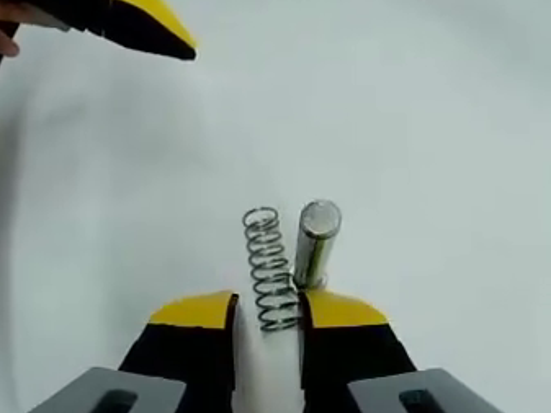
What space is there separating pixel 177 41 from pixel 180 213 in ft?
0.261

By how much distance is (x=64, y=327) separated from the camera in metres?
0.128

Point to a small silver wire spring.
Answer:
[267, 248]

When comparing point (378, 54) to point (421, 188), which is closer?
point (421, 188)

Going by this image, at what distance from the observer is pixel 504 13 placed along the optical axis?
0.284 m

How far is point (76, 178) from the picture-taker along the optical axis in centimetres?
17.1

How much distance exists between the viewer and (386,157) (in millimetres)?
178

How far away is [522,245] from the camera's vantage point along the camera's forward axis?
14.7 centimetres

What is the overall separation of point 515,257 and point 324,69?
16.7 cm

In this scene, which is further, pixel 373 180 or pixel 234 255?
pixel 373 180

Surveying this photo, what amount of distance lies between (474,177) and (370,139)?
0.212 ft

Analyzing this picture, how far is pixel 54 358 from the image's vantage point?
4.70 inches

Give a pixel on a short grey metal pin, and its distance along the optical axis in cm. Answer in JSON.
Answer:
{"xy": [319, 237], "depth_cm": 9.6}

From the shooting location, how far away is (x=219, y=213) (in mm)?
161

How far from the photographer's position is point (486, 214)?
15.7 cm

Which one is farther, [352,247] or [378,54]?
[378,54]

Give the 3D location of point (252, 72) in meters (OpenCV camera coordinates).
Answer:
(-0.015, -0.088, 0.217)

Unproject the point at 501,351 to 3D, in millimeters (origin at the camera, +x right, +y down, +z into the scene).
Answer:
(99, 69, 120)

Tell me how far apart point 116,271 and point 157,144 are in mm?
77
